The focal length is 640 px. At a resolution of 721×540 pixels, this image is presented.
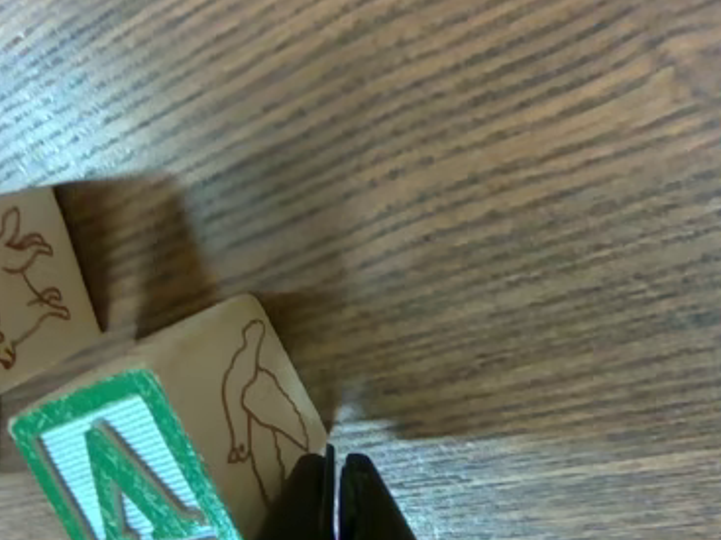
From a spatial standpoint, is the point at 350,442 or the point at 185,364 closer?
the point at 185,364

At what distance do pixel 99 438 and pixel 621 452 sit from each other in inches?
2.93

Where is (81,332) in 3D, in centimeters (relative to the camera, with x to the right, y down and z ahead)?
(-5.0, 1.1, 11.3)

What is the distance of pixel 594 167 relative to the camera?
85mm

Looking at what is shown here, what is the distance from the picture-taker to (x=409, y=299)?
0.323 feet

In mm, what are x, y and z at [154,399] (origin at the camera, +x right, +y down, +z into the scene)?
(-27, 17, 82)

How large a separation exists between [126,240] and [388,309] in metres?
0.048

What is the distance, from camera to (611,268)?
0.088 meters

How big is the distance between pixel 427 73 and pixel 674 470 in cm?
6.7

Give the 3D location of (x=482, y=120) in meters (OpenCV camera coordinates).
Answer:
(0.017, -0.021, 0.088)

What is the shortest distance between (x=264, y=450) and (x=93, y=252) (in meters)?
0.050

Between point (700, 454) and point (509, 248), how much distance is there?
0.039m

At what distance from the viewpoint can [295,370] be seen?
0.355ft

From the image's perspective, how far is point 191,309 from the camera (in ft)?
0.365

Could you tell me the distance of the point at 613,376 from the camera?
0.092 metres

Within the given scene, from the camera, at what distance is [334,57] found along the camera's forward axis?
9.2 cm

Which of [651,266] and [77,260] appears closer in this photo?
[651,266]

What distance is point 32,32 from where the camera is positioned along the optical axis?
0.106 meters

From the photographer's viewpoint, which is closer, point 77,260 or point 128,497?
point 128,497

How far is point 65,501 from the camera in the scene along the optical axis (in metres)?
0.092
